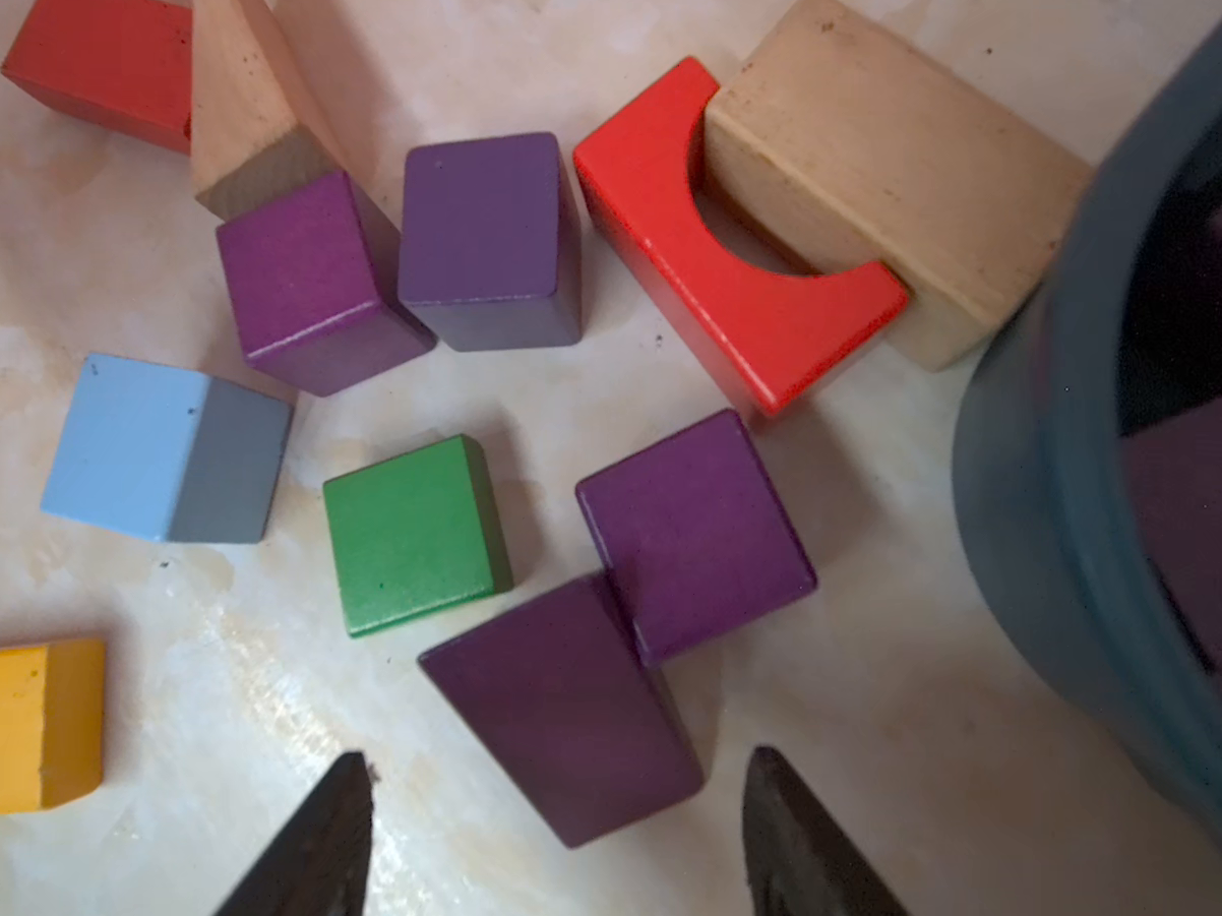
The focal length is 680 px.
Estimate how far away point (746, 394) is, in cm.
12.0
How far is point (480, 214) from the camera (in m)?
0.125
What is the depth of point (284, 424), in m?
0.152
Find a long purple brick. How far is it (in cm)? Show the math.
Pixel: (541, 680)
Endpoints: (493, 756), (657, 674)
Size in pixels = √((657 - 493)² + (756 - 674)²) = 183 px
Physical size ≈ 2.9 cm
Depth = focal length × physical size / size in pixels = 680 × 2.9 / 183 = 10.8 cm
